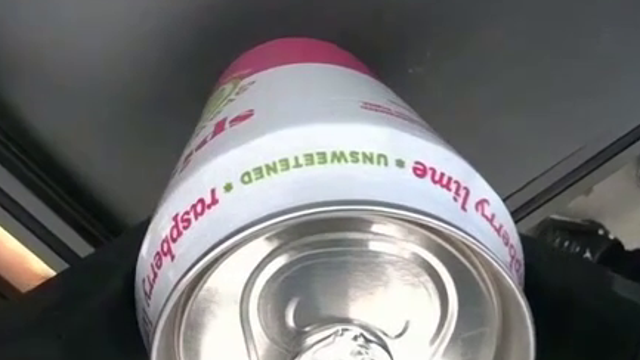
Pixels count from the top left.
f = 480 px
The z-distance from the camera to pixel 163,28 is 167 mm.
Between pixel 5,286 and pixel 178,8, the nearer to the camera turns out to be pixel 178,8.
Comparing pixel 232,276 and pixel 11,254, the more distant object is pixel 11,254.
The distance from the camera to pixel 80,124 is 179 mm.
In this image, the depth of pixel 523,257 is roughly 86 mm.
